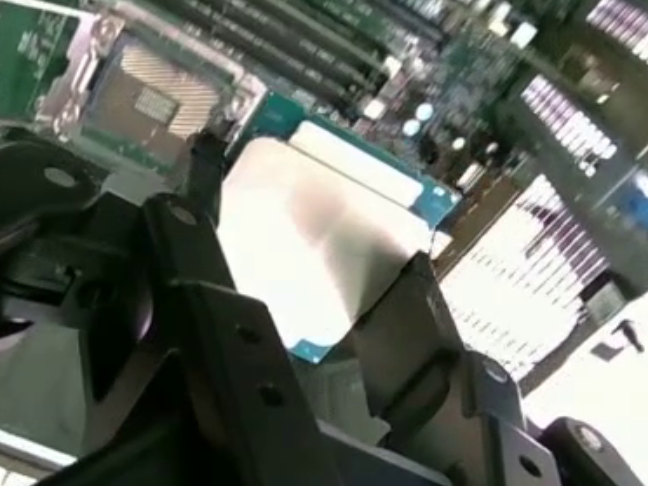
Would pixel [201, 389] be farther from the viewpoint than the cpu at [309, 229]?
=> No.
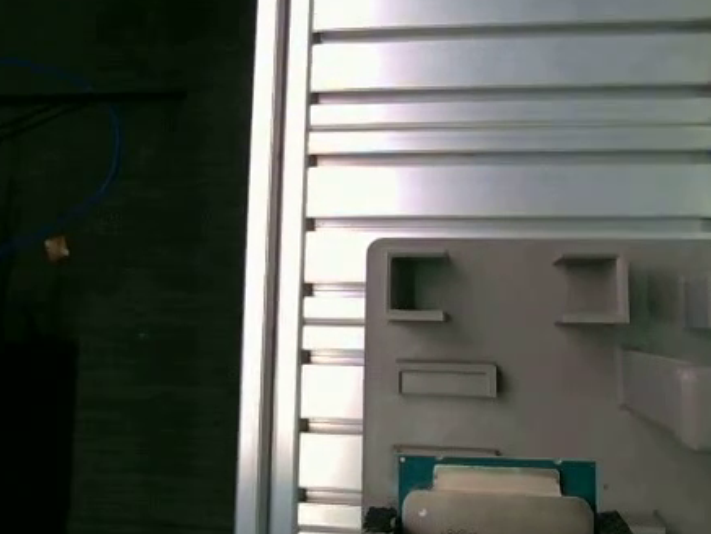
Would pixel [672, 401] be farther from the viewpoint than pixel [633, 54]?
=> No.
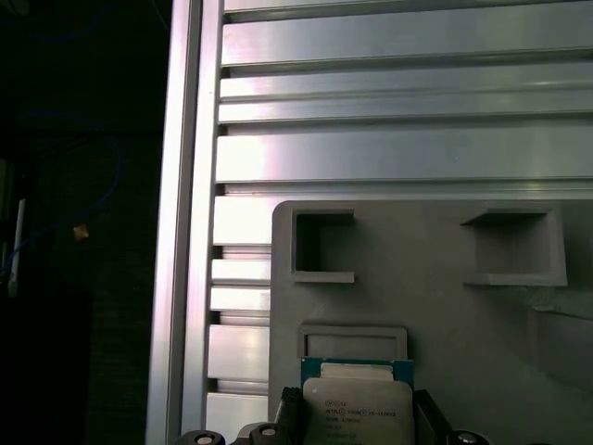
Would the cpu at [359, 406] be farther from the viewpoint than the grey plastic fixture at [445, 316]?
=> No.
